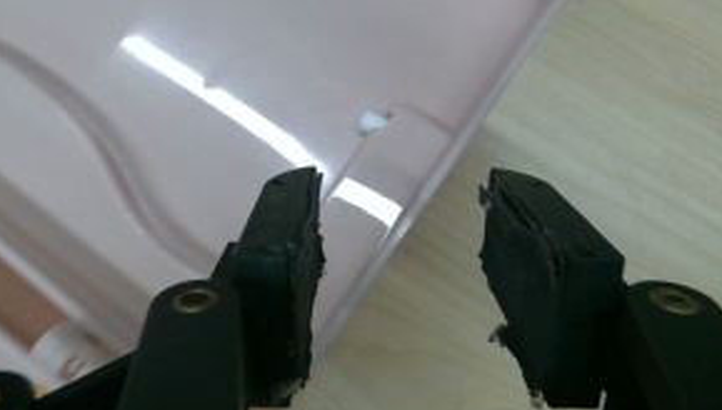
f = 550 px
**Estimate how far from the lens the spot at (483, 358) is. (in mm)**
225

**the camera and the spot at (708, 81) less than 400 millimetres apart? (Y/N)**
Y.

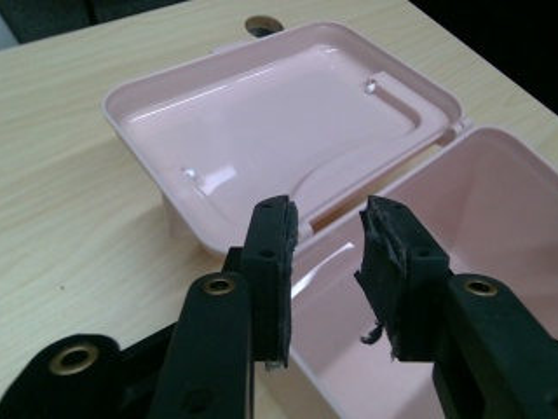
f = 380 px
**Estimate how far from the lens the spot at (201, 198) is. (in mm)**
218

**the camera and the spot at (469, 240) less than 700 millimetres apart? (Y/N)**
Y.

